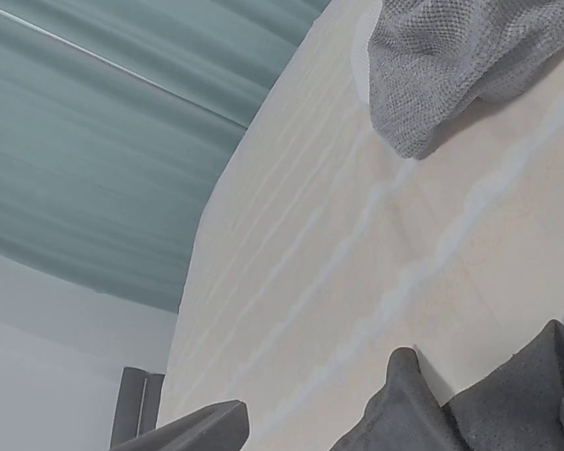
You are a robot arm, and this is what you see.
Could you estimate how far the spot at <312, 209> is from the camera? Around 34.9 cm
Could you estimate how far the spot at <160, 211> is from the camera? Around 195.3 cm
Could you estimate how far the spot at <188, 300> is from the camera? Around 95.9 cm
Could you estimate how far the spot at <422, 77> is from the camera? Around 16.8 cm
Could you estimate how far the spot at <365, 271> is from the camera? Around 21.9 cm
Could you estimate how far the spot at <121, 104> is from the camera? Around 153.8 cm
